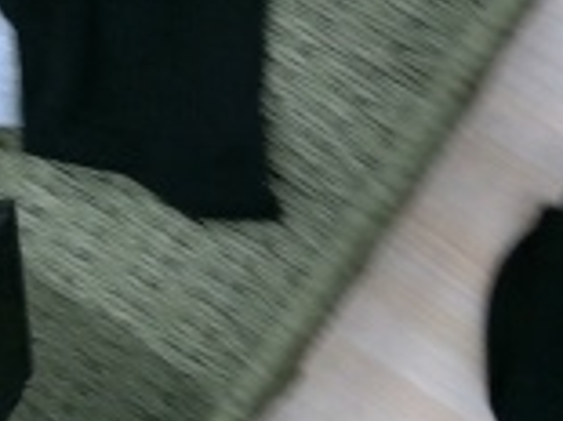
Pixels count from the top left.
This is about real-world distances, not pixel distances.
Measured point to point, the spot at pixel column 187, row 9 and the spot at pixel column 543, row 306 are 15.2 centimetres apart.
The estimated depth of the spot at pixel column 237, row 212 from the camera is 26.8 centimetres.
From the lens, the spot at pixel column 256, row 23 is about 27.2 centimetres away.
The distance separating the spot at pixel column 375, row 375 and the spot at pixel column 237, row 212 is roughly 7.4 centimetres.
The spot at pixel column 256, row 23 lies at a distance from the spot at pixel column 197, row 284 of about 9.4 centimetres.
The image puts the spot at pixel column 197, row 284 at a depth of 28.2 centimetres.
